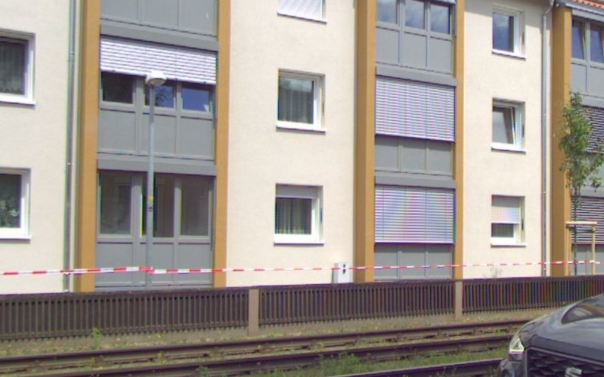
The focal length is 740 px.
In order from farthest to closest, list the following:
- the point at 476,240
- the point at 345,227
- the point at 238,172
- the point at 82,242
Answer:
the point at 476,240 → the point at 345,227 → the point at 238,172 → the point at 82,242

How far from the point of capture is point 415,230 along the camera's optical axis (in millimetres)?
18991

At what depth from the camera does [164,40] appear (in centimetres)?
1617

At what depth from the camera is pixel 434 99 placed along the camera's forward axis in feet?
63.8

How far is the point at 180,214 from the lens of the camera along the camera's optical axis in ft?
58.6

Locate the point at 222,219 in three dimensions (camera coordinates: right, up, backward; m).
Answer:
(-1.76, -0.68, -16.69)

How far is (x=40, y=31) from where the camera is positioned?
15513mm

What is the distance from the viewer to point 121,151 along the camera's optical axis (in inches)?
619

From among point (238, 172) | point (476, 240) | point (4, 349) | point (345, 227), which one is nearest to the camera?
point (4, 349)

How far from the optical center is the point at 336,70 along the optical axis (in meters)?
18.6

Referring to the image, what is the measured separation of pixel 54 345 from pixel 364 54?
1127 centimetres

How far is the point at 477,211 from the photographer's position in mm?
20564

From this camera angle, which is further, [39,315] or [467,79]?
[467,79]

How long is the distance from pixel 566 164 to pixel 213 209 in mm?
9043

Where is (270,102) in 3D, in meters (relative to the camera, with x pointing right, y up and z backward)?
(-0.74, 1.96, -17.73)

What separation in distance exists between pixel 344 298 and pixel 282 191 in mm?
6344

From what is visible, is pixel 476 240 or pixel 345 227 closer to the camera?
pixel 345 227

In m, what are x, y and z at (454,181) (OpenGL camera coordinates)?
(4.08, 0.17, -19.51)

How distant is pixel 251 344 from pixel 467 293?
4.72 m

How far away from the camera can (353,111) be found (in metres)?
18.7

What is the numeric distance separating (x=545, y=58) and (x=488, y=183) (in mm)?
4362

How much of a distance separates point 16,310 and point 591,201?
18.8 metres
